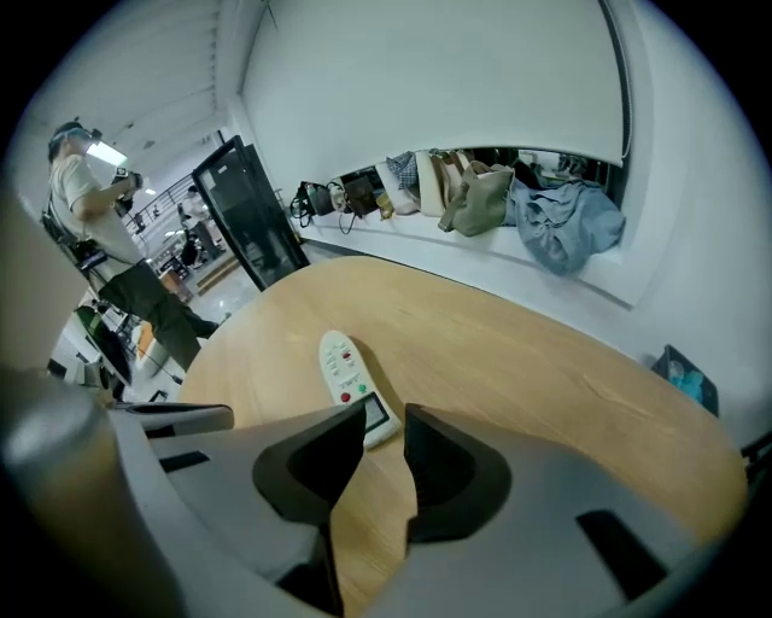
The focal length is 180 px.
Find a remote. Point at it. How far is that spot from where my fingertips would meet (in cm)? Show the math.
Where the fingertips would meet: at (374, 398), depth ≈ 10.7 cm
Remote: at (345, 367), depth ≈ 16.8 cm
Forward = object depth − fingertip depth = 16.8 − 10.7 = 6.1 cm
Right of the fingertips ≈ -3.1 cm
Down from the fingertips ≈ 0.0 cm
Straight-line distance = √(forward² + right² + down²) = √(6.1² + (-3.1)² + 0.0²) = 6.8 cm
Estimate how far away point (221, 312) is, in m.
1.965
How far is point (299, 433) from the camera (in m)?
0.065
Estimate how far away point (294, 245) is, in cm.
105.5
